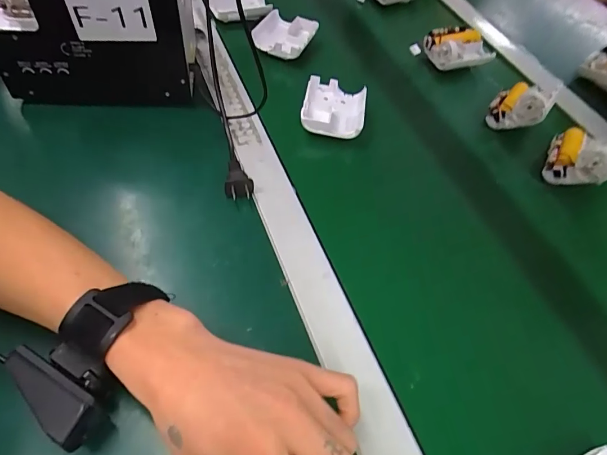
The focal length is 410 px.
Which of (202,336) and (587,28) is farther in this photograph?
(587,28)

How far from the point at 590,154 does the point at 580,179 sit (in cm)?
3.0

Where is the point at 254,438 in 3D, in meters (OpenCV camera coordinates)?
(-0.024, 0.105, 0.205)

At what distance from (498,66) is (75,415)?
0.611 metres

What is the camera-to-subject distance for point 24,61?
38.8cm

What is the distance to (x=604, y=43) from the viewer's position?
706mm

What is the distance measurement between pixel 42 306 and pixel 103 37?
10.14 inches

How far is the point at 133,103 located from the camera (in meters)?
0.442

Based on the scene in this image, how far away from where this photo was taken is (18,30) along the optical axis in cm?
37.3

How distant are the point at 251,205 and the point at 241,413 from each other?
0.215 meters

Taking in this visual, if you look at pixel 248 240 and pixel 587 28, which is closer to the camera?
pixel 248 240

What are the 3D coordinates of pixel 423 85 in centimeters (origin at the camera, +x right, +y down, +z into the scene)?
(17.1, -20.2, 58.5)

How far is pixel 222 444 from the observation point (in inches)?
8.17

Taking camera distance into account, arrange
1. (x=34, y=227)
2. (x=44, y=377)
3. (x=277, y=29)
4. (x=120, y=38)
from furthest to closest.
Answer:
1. (x=277, y=29)
2. (x=120, y=38)
3. (x=34, y=227)
4. (x=44, y=377)

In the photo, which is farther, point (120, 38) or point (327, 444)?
point (120, 38)

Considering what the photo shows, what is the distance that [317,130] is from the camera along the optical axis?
17.87 inches

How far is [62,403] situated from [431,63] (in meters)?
0.582

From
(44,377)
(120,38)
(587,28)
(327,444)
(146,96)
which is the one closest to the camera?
(327,444)

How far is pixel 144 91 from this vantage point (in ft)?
1.415

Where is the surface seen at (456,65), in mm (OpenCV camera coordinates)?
(211, -223, 566)

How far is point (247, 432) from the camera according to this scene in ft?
0.680

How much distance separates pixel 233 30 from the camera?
0.577 m

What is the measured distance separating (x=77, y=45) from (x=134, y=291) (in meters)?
0.253
